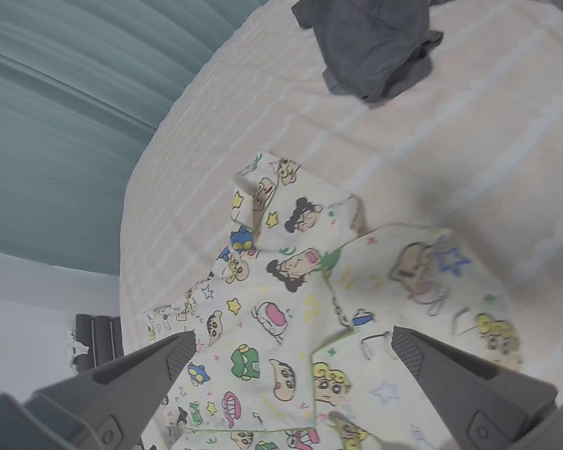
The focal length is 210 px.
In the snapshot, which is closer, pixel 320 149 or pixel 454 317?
pixel 454 317

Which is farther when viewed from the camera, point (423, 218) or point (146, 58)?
point (146, 58)

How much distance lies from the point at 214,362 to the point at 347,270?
24.7cm

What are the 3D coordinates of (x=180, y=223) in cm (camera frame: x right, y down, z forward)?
(-22.6, -0.3, 44.3)

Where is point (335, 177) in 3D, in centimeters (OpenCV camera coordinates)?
(6.0, -5.2, 22.4)

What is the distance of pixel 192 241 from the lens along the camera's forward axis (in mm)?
388

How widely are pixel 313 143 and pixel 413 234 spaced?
0.561 ft

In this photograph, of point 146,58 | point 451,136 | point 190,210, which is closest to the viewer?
point 451,136

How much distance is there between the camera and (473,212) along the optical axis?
0.435 ft

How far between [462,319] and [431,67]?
26.7 centimetres

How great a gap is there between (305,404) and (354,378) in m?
0.06

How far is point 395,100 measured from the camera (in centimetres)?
19.8

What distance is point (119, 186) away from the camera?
51.40 inches

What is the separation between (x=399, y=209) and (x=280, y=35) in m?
0.54

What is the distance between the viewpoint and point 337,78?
23.2 centimetres

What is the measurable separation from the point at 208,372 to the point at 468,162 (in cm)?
41.0

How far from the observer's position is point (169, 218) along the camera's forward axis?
1.620ft

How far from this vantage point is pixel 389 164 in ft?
0.62

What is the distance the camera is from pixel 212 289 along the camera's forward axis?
0.933 ft

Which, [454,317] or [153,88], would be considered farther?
[153,88]

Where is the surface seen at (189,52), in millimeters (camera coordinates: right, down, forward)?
(-515, -954, 909)

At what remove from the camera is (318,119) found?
264mm

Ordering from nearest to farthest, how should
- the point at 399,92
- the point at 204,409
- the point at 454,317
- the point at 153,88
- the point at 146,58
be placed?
1. the point at 454,317
2. the point at 399,92
3. the point at 204,409
4. the point at 146,58
5. the point at 153,88
